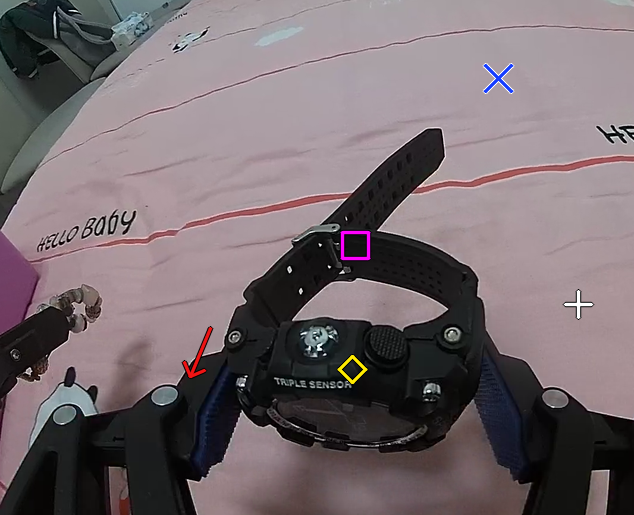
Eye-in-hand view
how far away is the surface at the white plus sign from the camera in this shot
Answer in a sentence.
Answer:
Measured from the camera, the surface at the white plus sign is 5.6 inches away.
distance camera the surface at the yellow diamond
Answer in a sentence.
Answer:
Relative to the camera, the surface at the yellow diamond sits at a depth of 3.1 inches.
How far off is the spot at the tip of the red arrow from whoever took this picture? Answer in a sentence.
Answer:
The range from the camera to the spot at the tip of the red arrow is 3.6 inches.
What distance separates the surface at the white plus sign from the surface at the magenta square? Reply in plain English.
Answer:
Straight-line distance, the surface at the white plus sign to the surface at the magenta square: 4.7 inches.
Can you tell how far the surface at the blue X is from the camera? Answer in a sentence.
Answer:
Seen from the camera, the surface at the blue X lies at a depth of 10.4 inches.
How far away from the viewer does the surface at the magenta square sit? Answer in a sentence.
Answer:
Relative to the camera, the surface at the magenta square sits at a depth of 4.5 inches.
